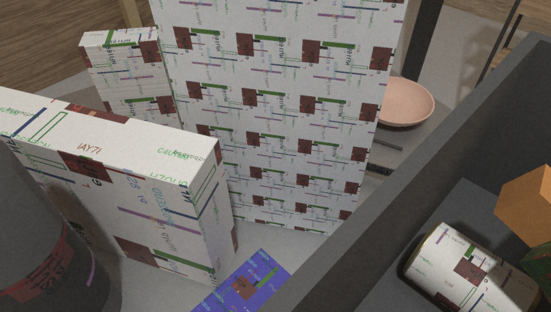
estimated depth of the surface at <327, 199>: 41.3 cm
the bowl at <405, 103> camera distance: 63.8 cm
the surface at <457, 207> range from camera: 49.2 cm
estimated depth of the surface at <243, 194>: 44.2 cm
